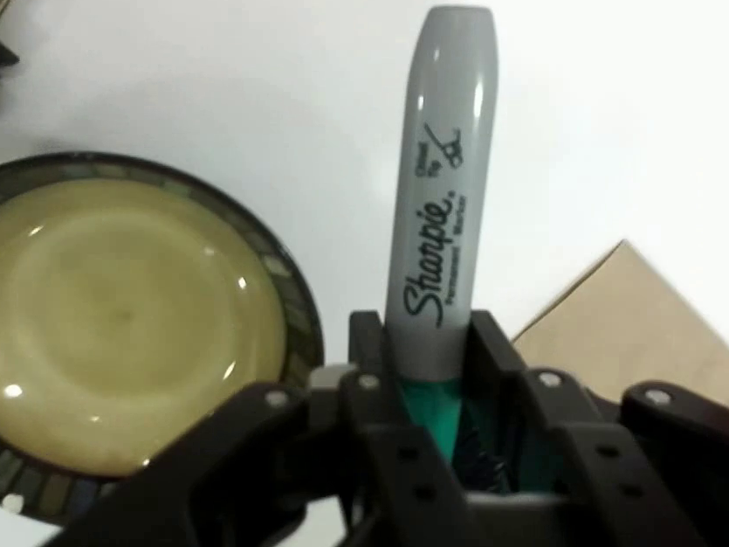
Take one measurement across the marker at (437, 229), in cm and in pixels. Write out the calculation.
True size ≈ 1.9 cm
Edges: (395, 225), (478, 233)
Size in the image = √((478 − 395)² + (233 − 225)²) = 83 px
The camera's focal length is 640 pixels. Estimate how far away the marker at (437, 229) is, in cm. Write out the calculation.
Distance = focal length × true size / size in the image = 640 × 1.9 / 83 = 14.7 cm
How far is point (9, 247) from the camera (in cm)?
30.1
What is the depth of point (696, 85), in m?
0.311
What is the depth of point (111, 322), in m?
0.328
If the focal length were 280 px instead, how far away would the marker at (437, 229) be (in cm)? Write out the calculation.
Distance = focal length × true size / size in the image = 280 × 1.9 / 83 = 6.4 cm
